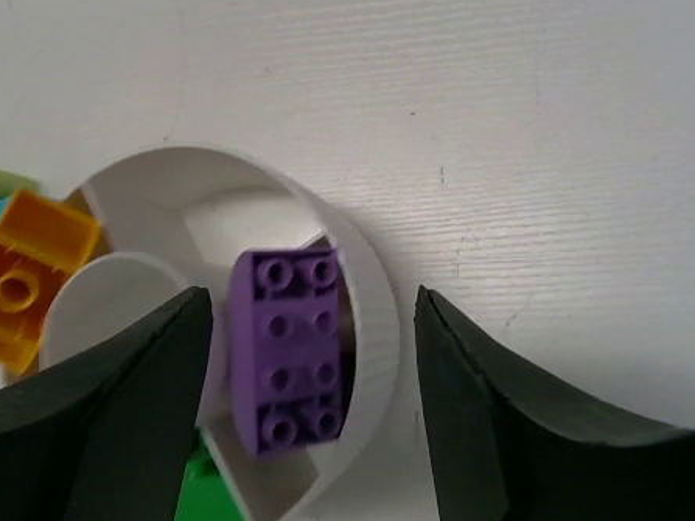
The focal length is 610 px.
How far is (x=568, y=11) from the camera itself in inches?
11.08

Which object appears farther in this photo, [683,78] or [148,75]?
[148,75]

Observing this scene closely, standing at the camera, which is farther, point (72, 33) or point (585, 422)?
point (72, 33)

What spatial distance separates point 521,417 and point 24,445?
5.6cm

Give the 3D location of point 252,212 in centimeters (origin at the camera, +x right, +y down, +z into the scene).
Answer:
(-4.7, -2.4, 30.1)

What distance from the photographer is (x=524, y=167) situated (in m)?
0.281

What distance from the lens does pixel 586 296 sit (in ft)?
0.880

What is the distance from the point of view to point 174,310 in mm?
127

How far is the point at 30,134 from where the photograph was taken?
1.197 feet

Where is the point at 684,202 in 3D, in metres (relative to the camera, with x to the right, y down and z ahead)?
(0.145, -0.025, 0.261)

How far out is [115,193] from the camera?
24.3cm

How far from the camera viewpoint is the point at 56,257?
21.1cm

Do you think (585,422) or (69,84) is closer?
(585,422)

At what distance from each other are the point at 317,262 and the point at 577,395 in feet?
0.381

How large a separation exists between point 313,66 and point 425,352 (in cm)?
22.0

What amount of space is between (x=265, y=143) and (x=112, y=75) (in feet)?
0.363

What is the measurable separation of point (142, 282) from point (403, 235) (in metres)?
0.129

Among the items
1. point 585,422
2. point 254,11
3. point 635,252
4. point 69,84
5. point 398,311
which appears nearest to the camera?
point 585,422

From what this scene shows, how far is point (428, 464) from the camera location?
280mm

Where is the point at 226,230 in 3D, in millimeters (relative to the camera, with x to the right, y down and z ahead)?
(-60, -15, 301)

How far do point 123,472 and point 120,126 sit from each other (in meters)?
0.293

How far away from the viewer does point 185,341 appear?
5.04 inches

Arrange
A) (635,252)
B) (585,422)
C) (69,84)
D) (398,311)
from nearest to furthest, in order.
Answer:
(585,422) < (635,252) < (398,311) < (69,84)
